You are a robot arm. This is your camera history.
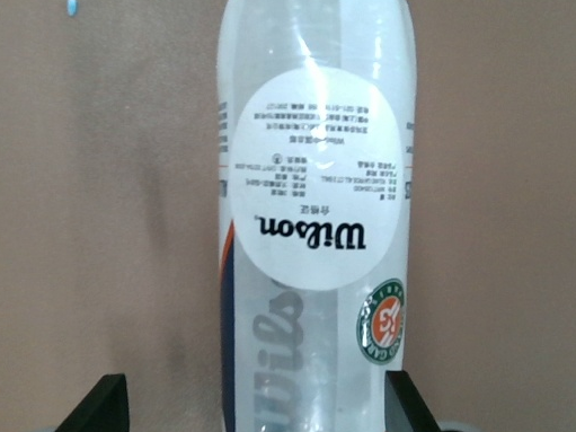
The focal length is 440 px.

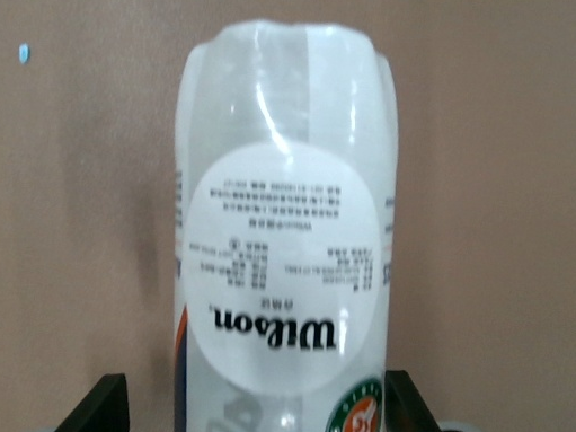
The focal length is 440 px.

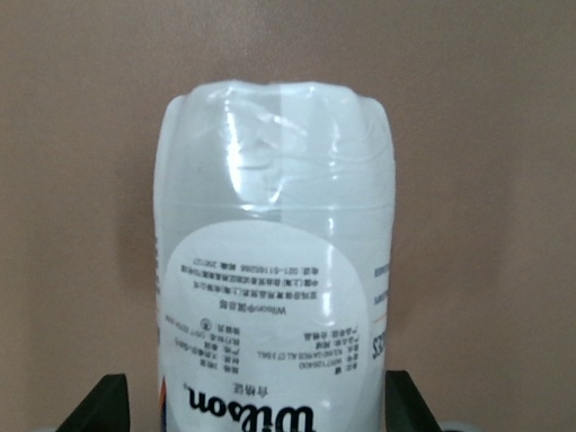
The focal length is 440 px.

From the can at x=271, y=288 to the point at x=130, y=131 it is 10.4 cm.
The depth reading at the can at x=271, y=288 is 11.0 cm.
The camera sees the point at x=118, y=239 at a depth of 18.1 cm.
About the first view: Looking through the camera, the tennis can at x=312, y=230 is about 13.9 cm away.
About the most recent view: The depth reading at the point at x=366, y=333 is 12.0 cm.
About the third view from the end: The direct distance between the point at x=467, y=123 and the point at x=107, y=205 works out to 17.7 cm.
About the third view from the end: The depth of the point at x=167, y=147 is 20.0 cm.
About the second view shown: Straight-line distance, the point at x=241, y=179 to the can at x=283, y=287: 3.1 cm.
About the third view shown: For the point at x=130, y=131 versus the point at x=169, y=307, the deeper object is the point at x=130, y=131.
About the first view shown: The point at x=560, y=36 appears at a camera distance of 21.7 cm.
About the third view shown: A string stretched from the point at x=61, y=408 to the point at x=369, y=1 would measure 21.5 cm.
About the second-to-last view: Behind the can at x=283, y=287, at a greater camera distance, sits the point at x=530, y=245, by 8.8 cm.
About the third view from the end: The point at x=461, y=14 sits 21.0 cm from the camera.
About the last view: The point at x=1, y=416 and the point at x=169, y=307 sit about 13.5 cm from each other.
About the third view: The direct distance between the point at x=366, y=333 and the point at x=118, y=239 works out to 11.3 cm.
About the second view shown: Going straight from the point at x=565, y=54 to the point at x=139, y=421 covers 25.4 cm.
